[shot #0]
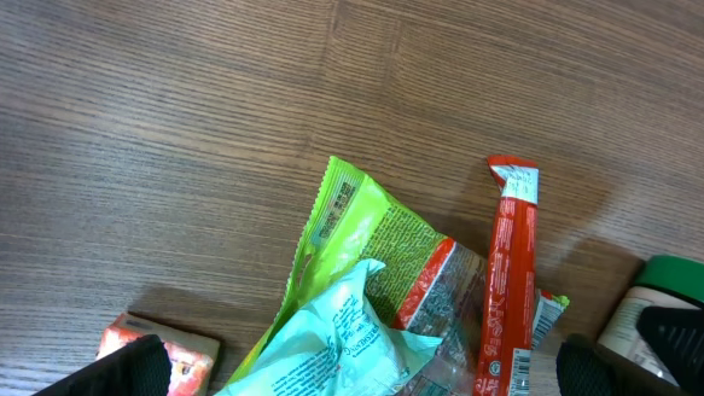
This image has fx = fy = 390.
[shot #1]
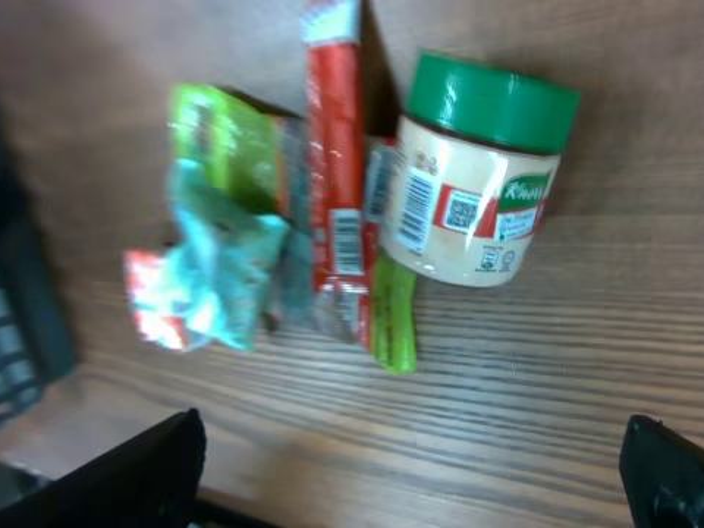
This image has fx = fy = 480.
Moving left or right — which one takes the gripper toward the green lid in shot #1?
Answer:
Right
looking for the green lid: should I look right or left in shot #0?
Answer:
Right
